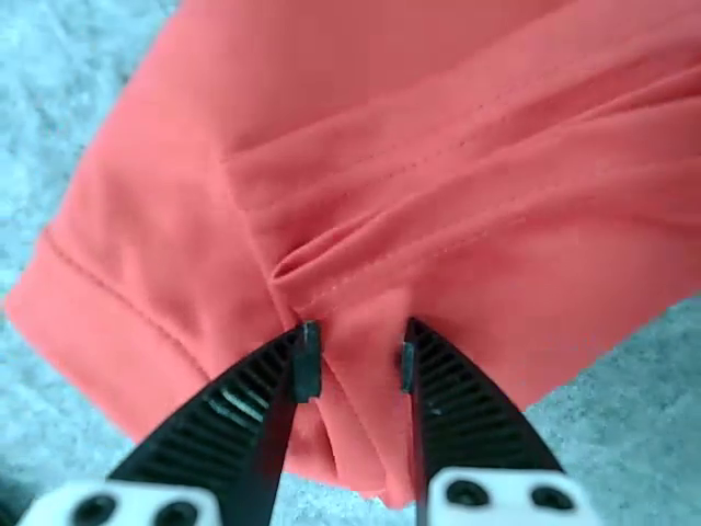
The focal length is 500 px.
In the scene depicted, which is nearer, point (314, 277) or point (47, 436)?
point (314, 277)

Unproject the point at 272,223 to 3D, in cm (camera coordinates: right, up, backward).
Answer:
(-1.6, 0.9, -12.5)

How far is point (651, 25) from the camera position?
0.112 m

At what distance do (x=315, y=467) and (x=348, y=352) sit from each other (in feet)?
0.120

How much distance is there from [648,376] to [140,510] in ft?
0.462

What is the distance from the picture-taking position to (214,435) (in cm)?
9.0

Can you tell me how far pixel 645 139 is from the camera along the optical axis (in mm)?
118

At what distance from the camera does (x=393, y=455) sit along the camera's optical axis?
0.138 metres

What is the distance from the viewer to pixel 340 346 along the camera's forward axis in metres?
0.130

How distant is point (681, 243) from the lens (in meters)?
0.127

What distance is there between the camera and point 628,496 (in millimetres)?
160

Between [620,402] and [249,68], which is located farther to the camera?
[620,402]

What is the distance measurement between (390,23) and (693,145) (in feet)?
0.255

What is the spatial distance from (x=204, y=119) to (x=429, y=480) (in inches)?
3.53

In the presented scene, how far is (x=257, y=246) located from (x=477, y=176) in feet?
0.187

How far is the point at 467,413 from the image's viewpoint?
0.094m

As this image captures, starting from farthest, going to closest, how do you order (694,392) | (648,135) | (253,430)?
(694,392) > (648,135) > (253,430)

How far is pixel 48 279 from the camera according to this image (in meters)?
0.134

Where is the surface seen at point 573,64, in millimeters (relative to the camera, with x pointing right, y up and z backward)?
(54, 45, -115)

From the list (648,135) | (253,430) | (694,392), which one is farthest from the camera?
(694,392)

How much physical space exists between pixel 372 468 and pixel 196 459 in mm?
69

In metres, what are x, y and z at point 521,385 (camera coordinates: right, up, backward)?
(0.050, -0.034, -0.135)
